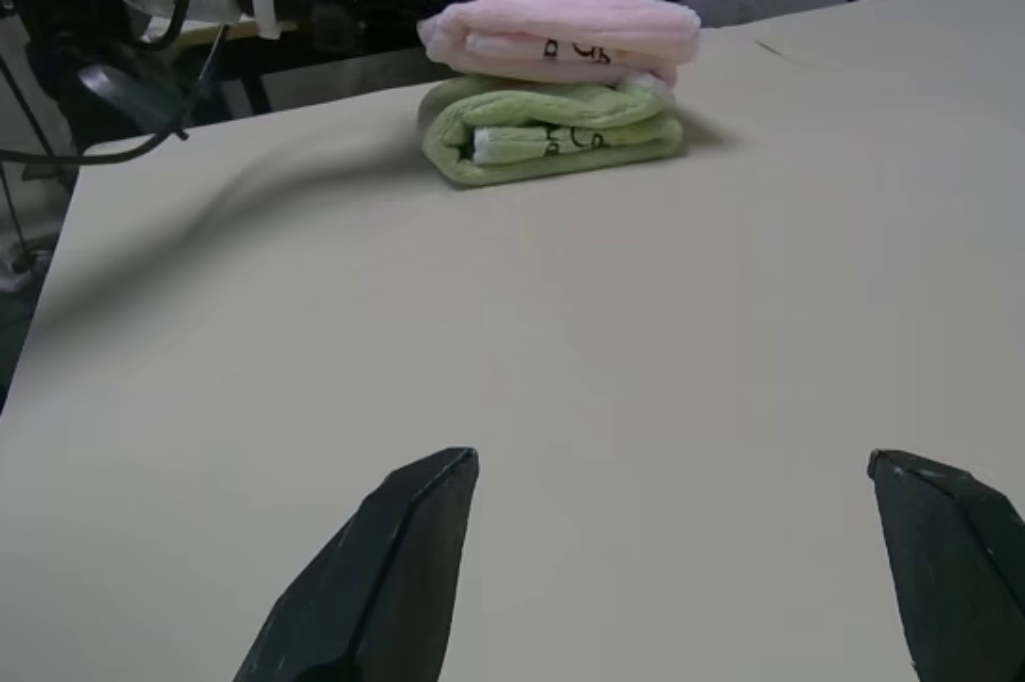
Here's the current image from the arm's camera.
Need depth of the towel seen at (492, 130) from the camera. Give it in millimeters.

481

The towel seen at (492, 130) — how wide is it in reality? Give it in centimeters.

5.6

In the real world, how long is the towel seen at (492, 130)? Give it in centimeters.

17.0

